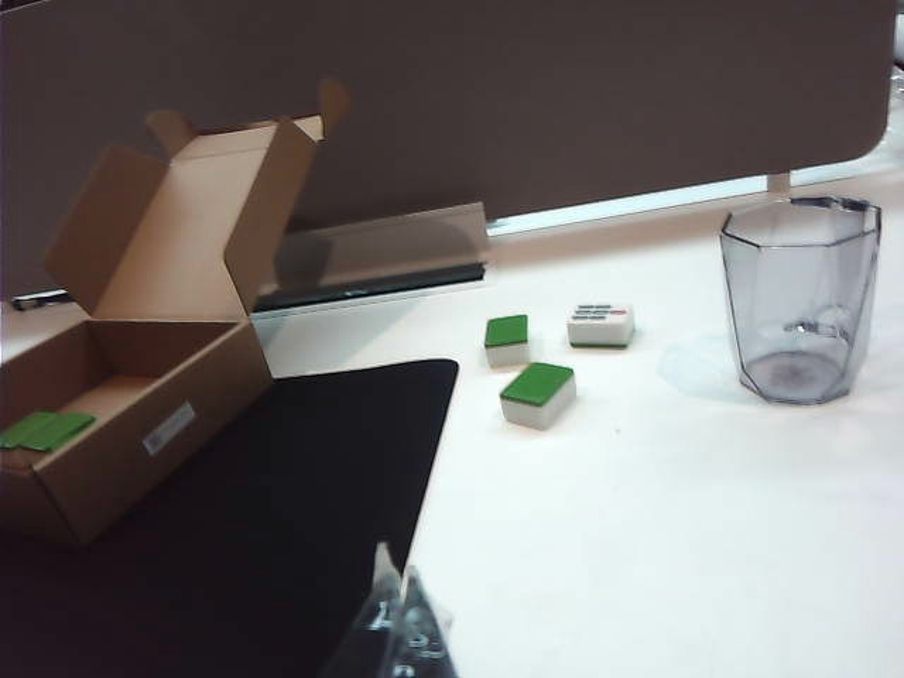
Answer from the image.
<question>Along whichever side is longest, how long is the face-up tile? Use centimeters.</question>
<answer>Roughly 4.8 cm.</answer>
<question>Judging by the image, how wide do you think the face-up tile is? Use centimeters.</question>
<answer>Roughly 3.3 cm.</answer>
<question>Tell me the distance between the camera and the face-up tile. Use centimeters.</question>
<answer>Roughly 47.0 cm.</answer>
